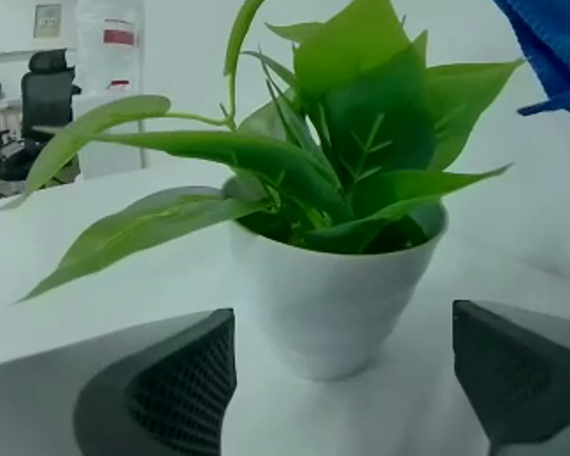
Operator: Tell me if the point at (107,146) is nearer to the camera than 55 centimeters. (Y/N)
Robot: N
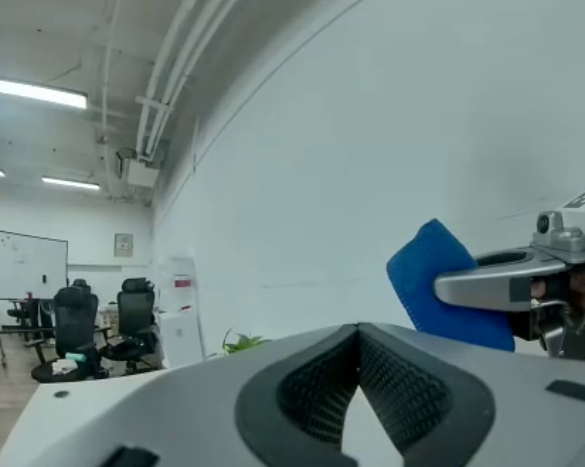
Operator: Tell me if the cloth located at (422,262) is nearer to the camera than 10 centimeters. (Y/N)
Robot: N
